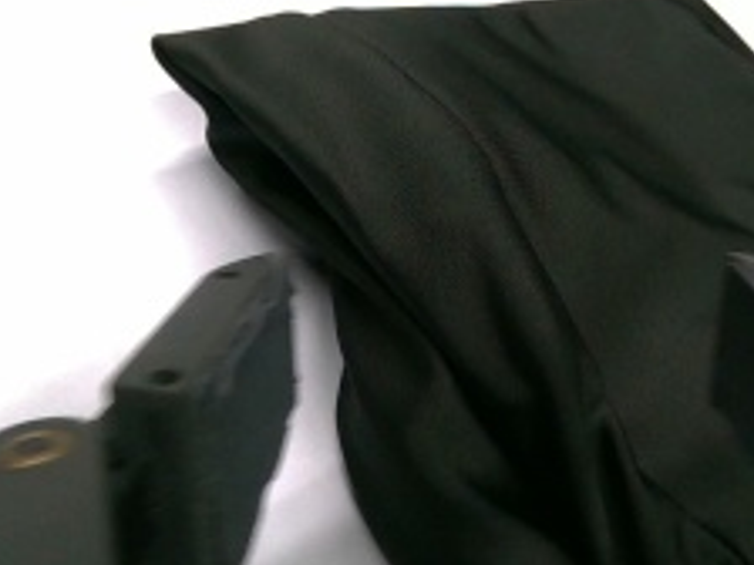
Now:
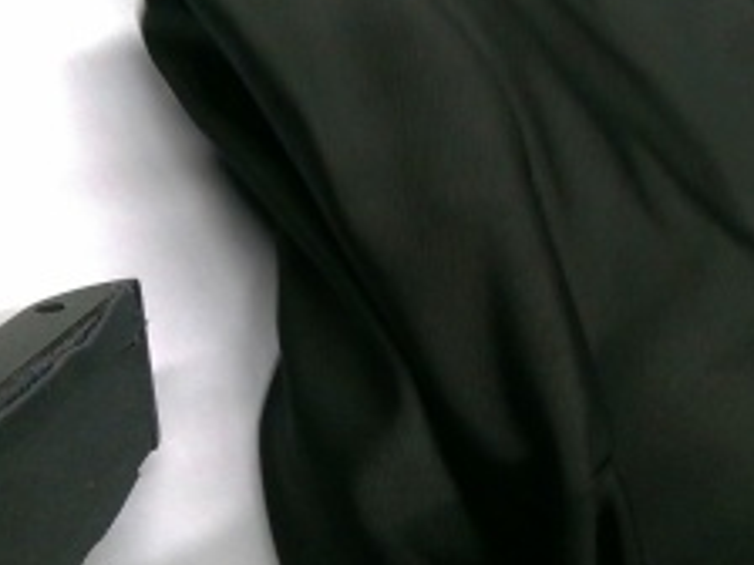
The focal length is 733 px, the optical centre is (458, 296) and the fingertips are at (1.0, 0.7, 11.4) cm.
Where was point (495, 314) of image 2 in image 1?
[489, 295]
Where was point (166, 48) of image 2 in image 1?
[228, 152]
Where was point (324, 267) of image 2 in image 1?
[363, 285]
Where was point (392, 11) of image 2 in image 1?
[385, 95]
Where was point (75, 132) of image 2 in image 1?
[172, 227]
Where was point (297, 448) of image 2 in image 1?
[364, 421]
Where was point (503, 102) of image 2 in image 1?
[477, 145]
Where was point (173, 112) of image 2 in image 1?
[242, 201]
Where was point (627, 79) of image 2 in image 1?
[593, 108]
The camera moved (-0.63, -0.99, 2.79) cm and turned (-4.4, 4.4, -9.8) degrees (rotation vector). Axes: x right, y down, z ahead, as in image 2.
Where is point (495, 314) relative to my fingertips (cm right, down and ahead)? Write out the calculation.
Match in image 1: (489, 295)
Lens distortion: small
Without the rotation = (489, 295) rotated by (4.4, -4.4, 9.8) degrees = (437, 239)
Disparity in y = 239 - 314 = -75 px
Pixels from centre = 239 - 296 = -57 px
Depth = (focal length * move down - pixels from centre * move ahead) / disparity = (733 * (-0.99) - (-57) * 2.79) / (-75) = (-725.67 - (-159.03)) / (-75) = -566.64 / (-75) = 7.6 cm
Right of the camera = (x - centre x) * depth / focal length = (495 - 458) * 7.6 / 733 = 0.4 cm
Down from the camera = (y - centre y) * depth / focal length = (314 - 296) * 7.6 / 733 = 0.2 cm
From the fingertips = (right, down, depth) - fingertips = (0.4, 0.2, 7.6) - (1.0, 0.7, 11.4) = (-0.6, -0.5, -3.8) cm
If I closed now, would that point be between the fingertips? maybe
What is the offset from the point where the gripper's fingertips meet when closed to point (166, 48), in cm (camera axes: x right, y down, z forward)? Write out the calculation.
Match in image 1: (228, 152)
Lens distortion: small
Without the rotation = (228, 152) rotated by (4.4, -4.4, 9.8) degrees = (194, 44)
Disparity in x = 194 - 166 = 28 px
Pixels from centre = 194 - 458 = -264 px
Depth = (focal length * move right - pixels from centre * move ahead) / disparity = (733 * (-0.63) - (-264) * 2.79) / 28 = (-461.79 - (-736.56)) / 28 = 274.77 / 28 = 9.8 cm
Right of the camera = (x - centre x) * depth / focal length = (166 - 458) * 9.8 / 733 = -3.9 cm
Down from the camera = (y - centre y) * depth / focal length = (48 - 296) * 9.8 / 733 = -3.3 cm
From the fingertips = (right, down, depth) - fingertips = (-3.9, -3.3, 9.8) - (1.0, 0.7, 11.4) = (-4.9, -4.0, -1.6) cm
If I closed now, would that point be between the fingertips? no
